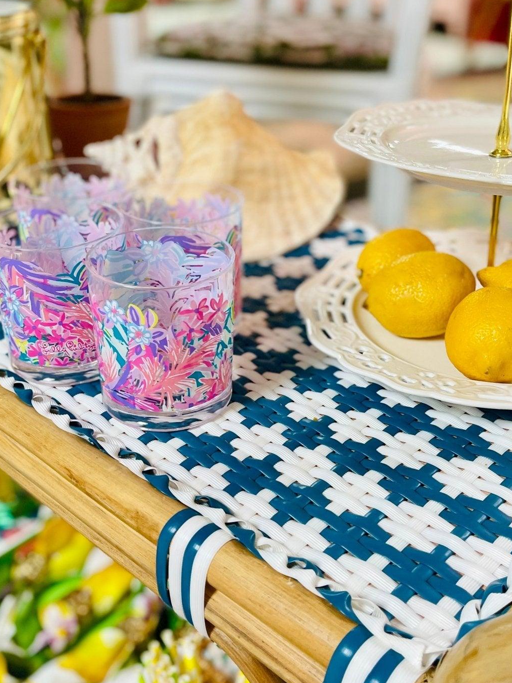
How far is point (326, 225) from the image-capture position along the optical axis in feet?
3.02

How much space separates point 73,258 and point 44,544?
2.08ft

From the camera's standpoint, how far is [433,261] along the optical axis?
608 millimetres

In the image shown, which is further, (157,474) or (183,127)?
(183,127)

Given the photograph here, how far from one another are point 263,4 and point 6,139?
1.85 meters

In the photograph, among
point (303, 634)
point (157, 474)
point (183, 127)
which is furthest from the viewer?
point (183, 127)

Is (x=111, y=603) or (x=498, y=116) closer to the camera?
(x=498, y=116)

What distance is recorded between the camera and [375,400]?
2.00ft

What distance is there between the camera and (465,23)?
438cm

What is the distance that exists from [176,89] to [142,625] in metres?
1.16

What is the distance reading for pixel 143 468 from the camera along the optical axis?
520 millimetres

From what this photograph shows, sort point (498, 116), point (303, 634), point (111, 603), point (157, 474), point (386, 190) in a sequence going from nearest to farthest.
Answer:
point (303, 634) → point (157, 474) → point (498, 116) → point (111, 603) → point (386, 190)

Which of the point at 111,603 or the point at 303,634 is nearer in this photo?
the point at 303,634

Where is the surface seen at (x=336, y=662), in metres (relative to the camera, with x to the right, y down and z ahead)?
(0.04, 0.16, 0.40)

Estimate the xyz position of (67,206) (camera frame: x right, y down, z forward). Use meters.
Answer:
(-0.17, -0.12, 0.72)

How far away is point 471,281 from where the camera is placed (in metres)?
0.62

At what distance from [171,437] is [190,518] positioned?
0.09 metres

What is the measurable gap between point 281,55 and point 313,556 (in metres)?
1.38

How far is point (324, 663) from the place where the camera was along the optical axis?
410mm

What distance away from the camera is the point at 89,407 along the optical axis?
59 centimetres

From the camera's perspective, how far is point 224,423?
0.58 metres

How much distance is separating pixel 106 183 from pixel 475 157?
336 millimetres

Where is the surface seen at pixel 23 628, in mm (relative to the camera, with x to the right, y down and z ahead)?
(-292, 360, 1005)
